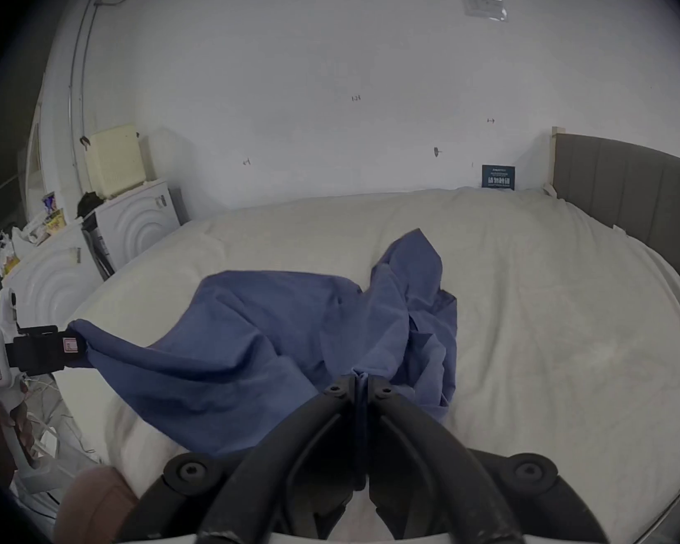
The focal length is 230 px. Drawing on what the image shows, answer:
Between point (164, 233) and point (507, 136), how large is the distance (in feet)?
6.43

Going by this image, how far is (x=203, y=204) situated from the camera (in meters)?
1.38

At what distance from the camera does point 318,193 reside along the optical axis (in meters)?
1.17

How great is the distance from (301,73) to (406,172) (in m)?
0.71

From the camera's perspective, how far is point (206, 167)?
1.23 metres

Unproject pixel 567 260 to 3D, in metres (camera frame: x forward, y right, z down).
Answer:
(0.328, 0.464, -0.026)

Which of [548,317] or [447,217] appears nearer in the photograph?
[548,317]

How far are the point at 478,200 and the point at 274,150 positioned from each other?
0.99 m

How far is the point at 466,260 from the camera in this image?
15.82 inches

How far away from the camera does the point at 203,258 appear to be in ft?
2.10

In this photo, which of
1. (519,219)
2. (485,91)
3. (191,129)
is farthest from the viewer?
(191,129)

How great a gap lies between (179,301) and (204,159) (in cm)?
116.9

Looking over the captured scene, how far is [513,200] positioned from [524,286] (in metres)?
0.60

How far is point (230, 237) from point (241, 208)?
0.65 meters

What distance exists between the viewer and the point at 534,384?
0.590 feet

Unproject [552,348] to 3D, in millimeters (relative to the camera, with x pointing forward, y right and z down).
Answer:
(204, 268, 98)

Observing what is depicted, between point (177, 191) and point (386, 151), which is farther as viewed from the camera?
point (177, 191)

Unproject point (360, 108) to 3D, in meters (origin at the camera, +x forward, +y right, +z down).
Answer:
(0.903, 0.076, -0.743)

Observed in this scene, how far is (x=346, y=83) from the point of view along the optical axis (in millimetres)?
850

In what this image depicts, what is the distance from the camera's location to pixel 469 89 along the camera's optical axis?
0.72 metres

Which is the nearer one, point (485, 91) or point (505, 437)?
point (505, 437)

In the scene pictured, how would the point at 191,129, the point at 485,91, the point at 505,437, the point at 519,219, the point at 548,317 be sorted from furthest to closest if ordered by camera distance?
the point at 191,129, the point at 485,91, the point at 519,219, the point at 548,317, the point at 505,437

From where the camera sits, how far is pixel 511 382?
0.636 feet
